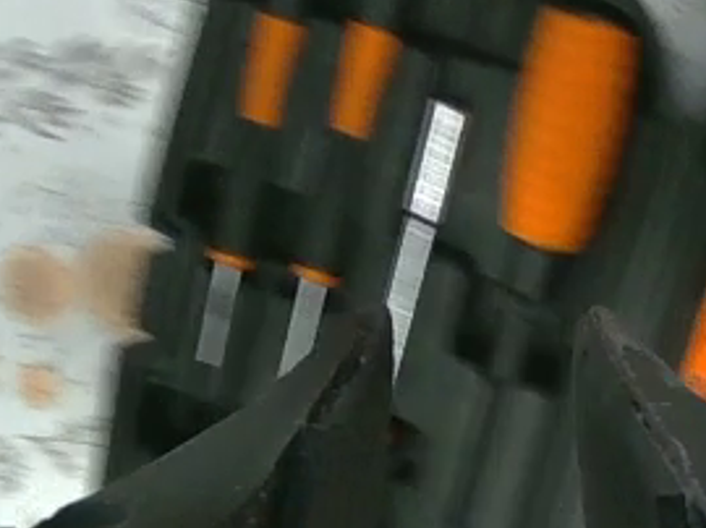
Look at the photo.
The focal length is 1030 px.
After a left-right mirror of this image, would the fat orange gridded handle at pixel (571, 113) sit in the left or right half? left
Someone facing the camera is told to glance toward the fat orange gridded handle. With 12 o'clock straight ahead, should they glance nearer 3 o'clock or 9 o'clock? 9 o'clock
